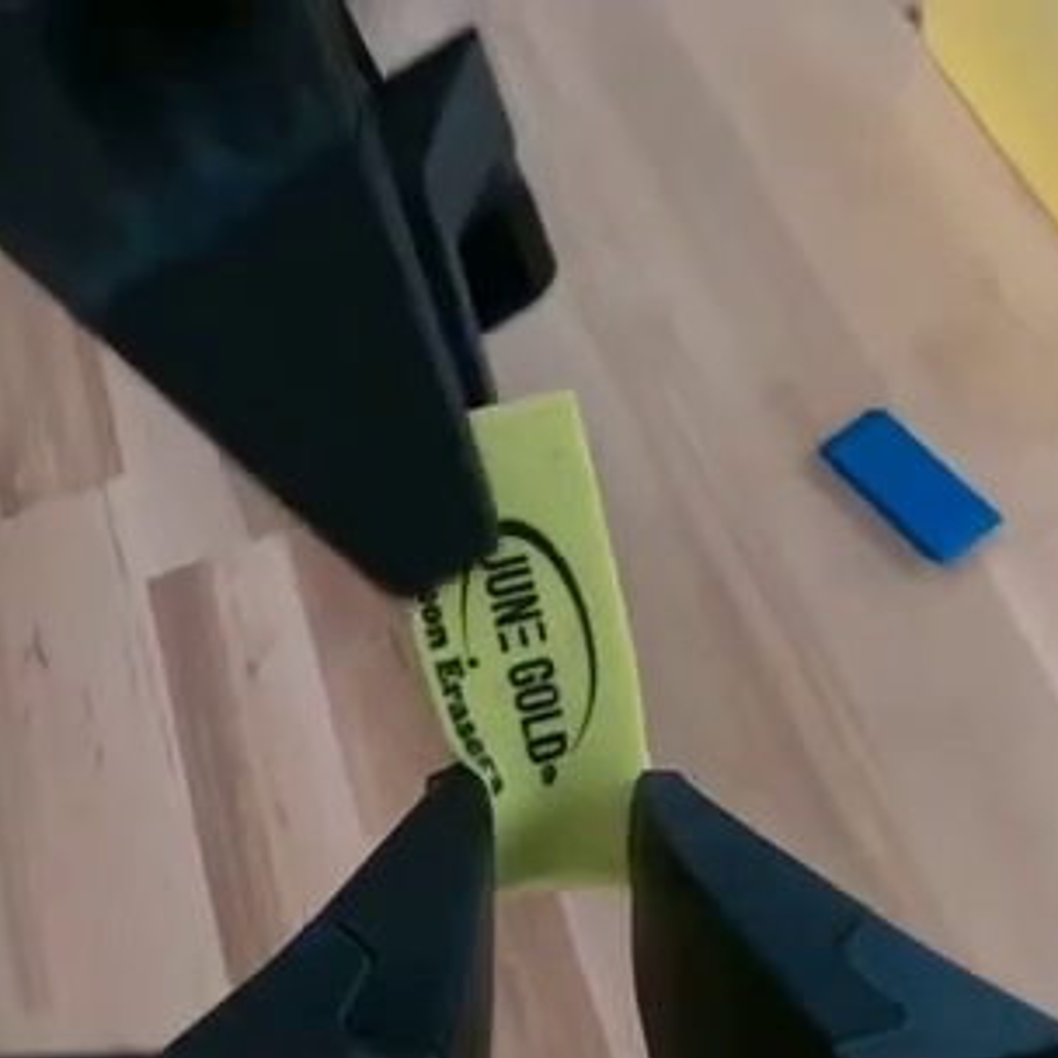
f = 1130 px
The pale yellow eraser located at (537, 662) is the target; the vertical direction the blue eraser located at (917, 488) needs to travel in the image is down.
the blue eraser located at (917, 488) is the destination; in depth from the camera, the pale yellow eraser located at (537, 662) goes farther
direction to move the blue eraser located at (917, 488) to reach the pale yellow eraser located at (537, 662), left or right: left
